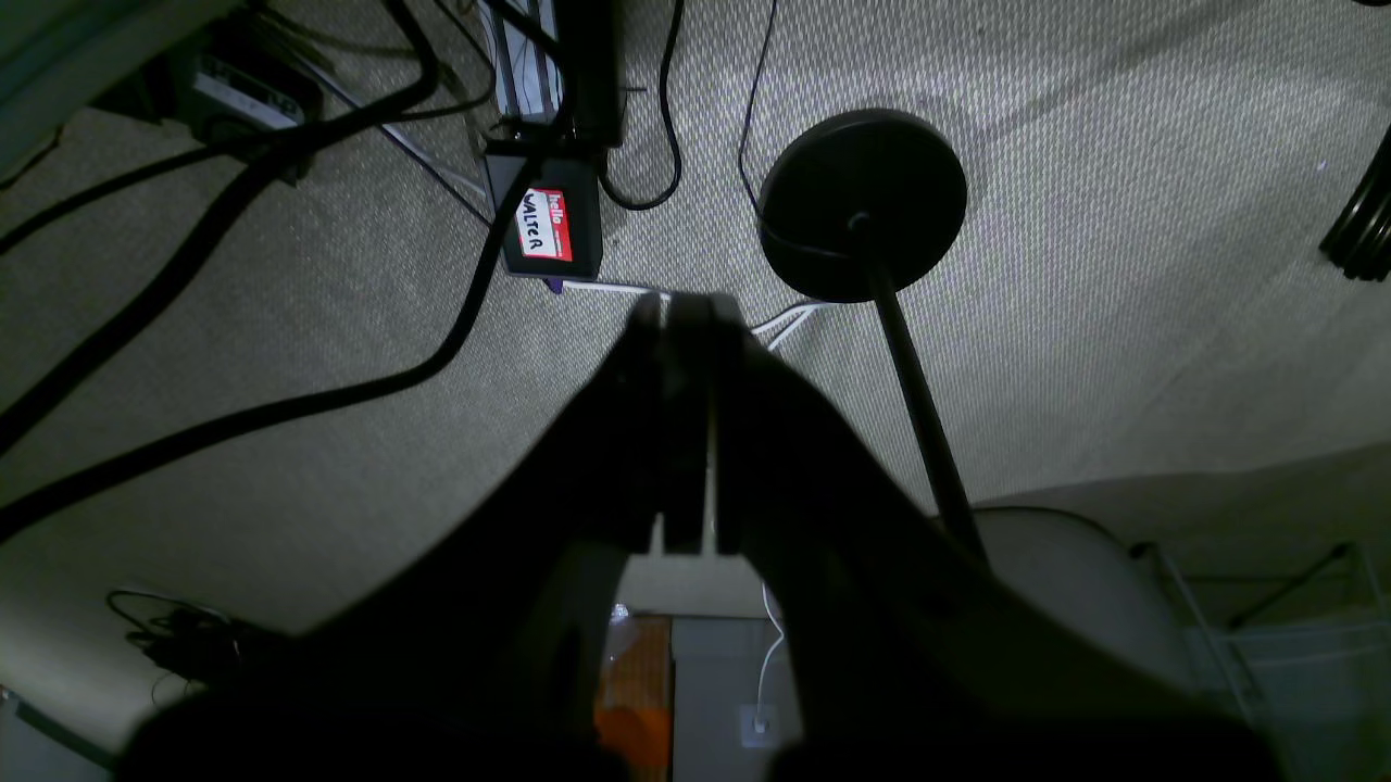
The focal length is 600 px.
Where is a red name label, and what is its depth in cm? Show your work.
Location: (549, 224)
Opposite edges: (538, 189), (547, 258)
Apparent size = sqrt((547 - 538)^2 + (258 - 189)^2) = 70 px
Physical size: about 6.6 cm
Distance = focal length * physical size / apparent size = 600 * 6.6 / 70 = 56.6 cm
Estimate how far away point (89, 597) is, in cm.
123.3
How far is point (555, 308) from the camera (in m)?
0.73
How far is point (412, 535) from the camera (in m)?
1.08
